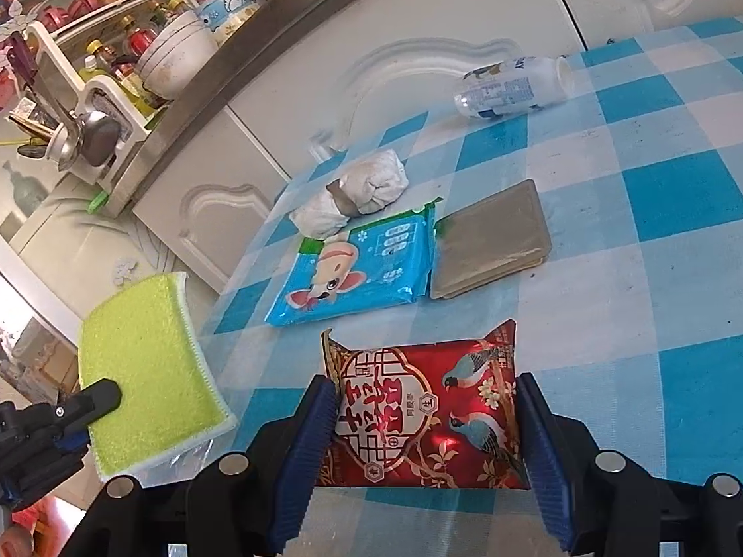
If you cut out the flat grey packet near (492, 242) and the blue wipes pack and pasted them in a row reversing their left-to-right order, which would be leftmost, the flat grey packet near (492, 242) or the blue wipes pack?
The flat grey packet
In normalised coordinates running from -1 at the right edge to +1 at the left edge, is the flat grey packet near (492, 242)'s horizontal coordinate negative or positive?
Negative
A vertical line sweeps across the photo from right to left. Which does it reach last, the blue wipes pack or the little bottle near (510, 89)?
The blue wipes pack
